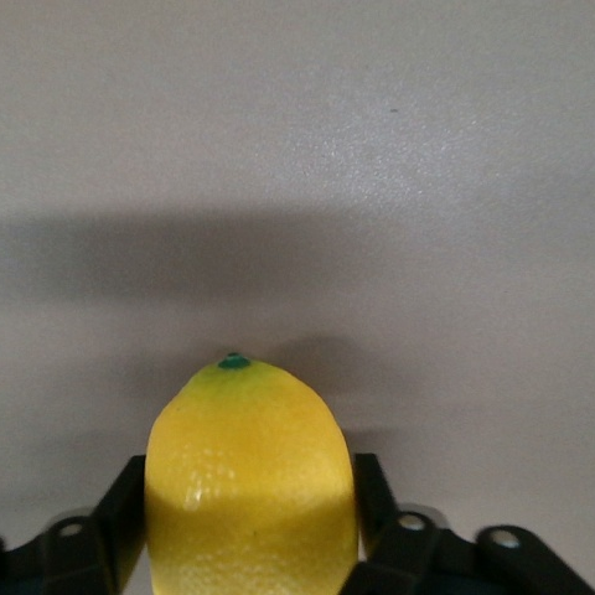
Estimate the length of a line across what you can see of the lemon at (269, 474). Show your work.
True span ~ 5.3 cm
Opposite edges: (145, 474), (351, 474)
Span in pixels = 351 - 145 = 206 px
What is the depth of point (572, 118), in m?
0.141
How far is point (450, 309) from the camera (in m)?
0.152
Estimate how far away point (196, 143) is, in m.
0.141
